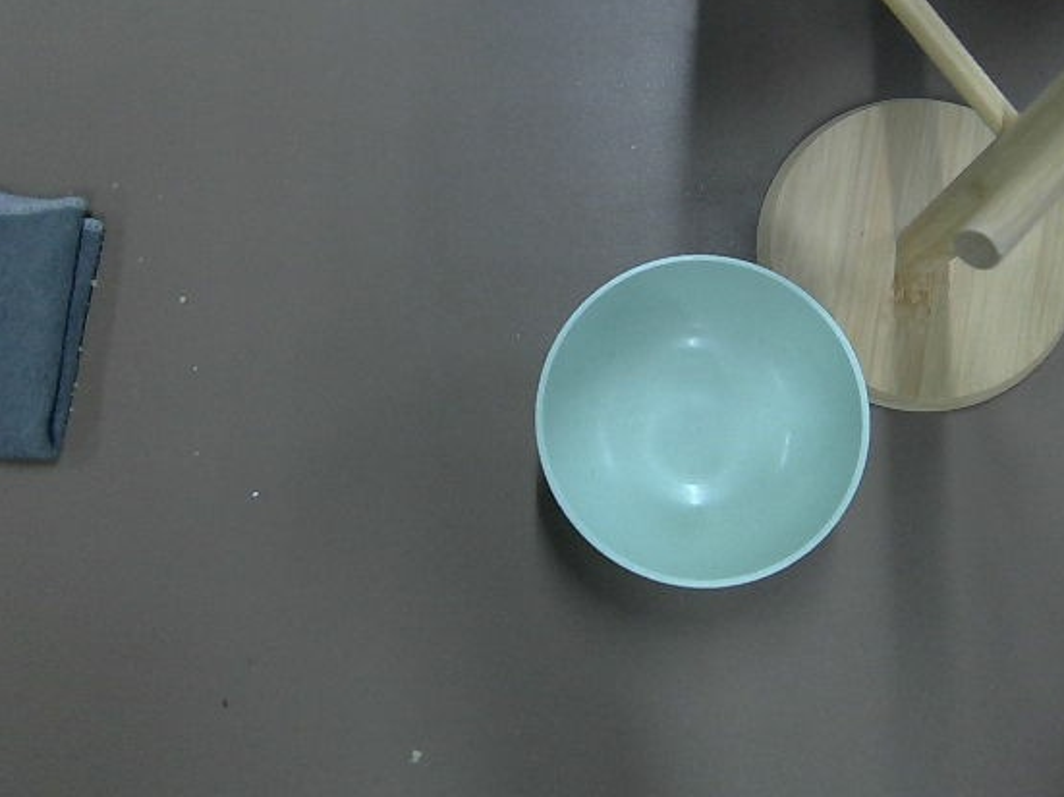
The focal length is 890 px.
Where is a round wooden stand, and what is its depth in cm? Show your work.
Location: (945, 338)
Endpoints: (827, 124), (1029, 371)
Apparent size = √((1029 - 827)² + (371 - 124)²) = 319 px
True size ≈ 14.7 cm
Depth = focal length · true size / apparent size = 890 · 14.7 / 319 = 41.0 cm
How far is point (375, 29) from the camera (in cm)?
45.5
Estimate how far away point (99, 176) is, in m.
0.444
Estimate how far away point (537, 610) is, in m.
0.401
